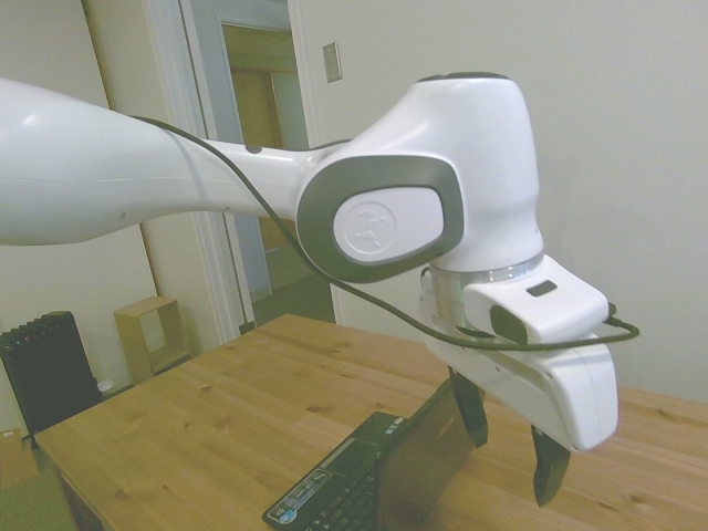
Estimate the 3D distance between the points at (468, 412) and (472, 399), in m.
0.013
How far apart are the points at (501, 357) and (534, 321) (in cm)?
7.3
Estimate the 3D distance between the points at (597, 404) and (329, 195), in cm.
21.5
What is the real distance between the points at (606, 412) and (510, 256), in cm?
11.6
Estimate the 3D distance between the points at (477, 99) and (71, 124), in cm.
25.2
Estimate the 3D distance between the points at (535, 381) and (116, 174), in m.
0.324
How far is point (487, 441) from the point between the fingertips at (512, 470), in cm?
4.0
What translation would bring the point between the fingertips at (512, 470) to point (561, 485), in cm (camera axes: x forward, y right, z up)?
-5.0, 2.2, 1.2
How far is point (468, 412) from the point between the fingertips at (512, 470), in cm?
6.3
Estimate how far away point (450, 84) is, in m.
0.270
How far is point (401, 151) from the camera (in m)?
0.277
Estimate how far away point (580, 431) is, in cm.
27.5
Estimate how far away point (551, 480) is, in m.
0.346
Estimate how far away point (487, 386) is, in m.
0.364
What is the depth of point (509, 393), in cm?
33.7
